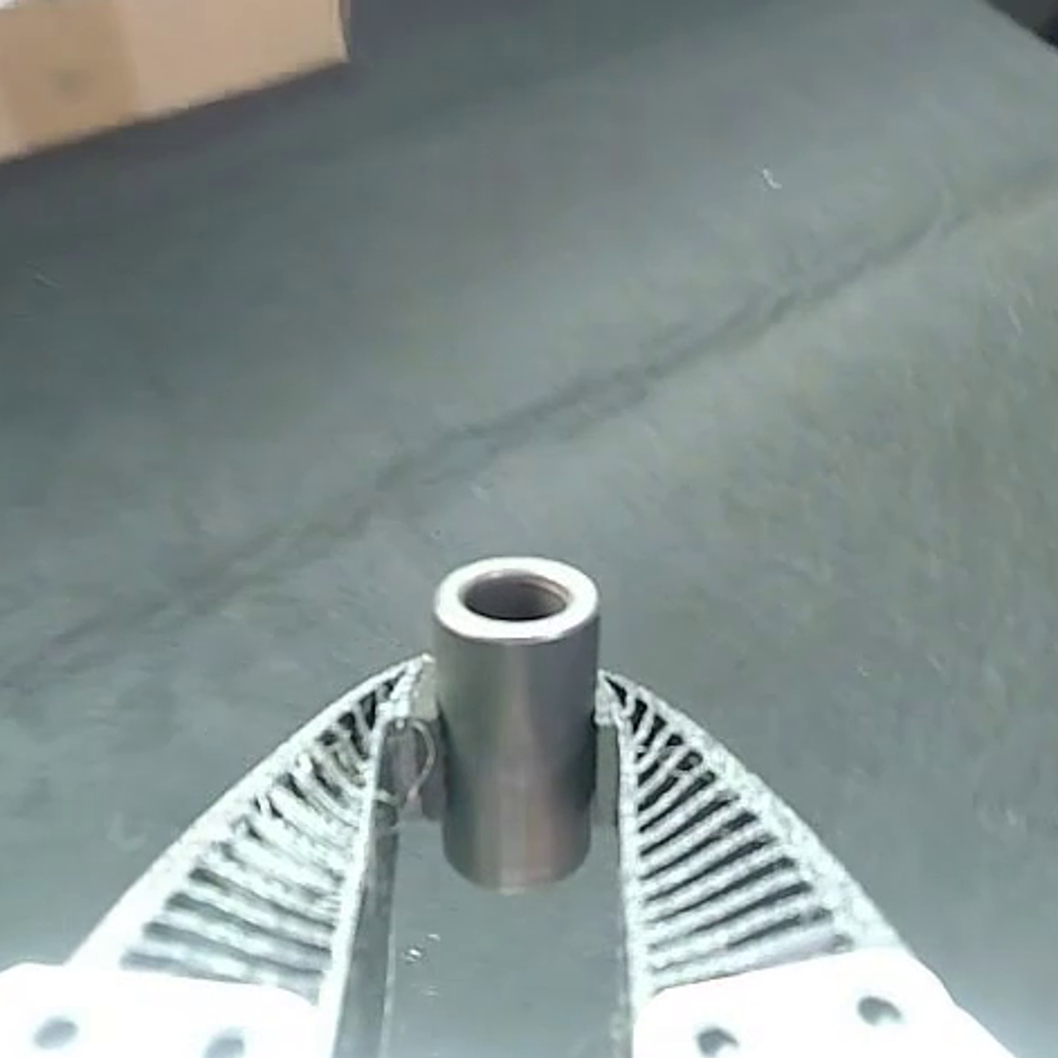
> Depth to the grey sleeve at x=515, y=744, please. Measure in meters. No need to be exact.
The camera is 0.12 m from the grey sleeve at x=515, y=744.
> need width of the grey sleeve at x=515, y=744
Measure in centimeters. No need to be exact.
About 2 cm, judging by the image.
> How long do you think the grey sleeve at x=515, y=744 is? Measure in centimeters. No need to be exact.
I'd say 4 cm.
